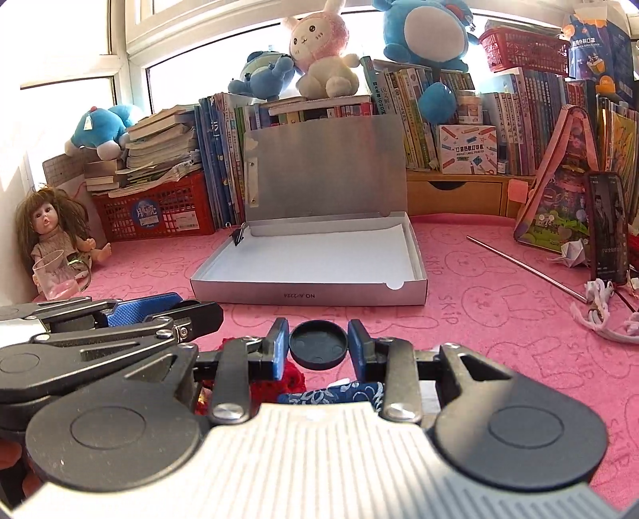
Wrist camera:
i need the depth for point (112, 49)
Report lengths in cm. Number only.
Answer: 61
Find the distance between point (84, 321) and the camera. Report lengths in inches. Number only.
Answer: 5
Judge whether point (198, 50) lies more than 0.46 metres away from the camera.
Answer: Yep
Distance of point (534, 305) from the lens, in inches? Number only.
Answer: 11
